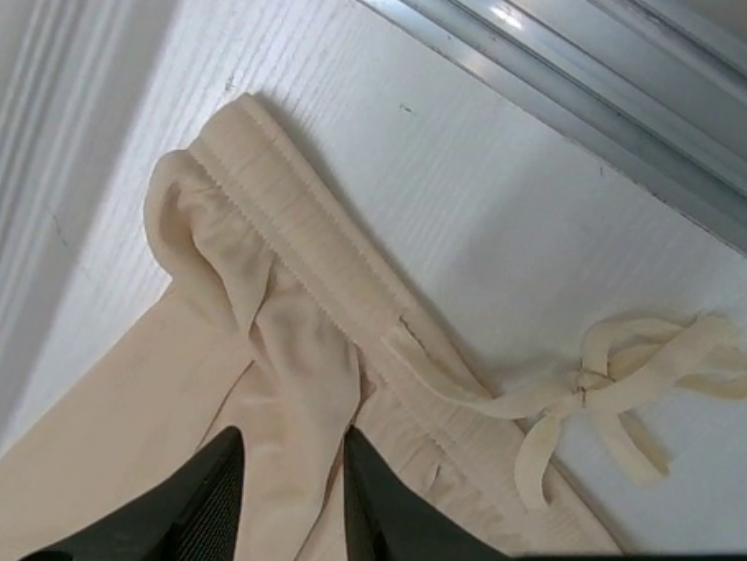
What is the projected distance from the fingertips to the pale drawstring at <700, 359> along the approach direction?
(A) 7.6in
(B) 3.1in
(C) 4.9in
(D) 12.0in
(B)
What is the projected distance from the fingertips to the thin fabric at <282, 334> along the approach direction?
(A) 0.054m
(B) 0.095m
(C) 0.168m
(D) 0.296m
(B)
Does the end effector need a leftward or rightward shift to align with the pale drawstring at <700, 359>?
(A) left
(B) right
(B)
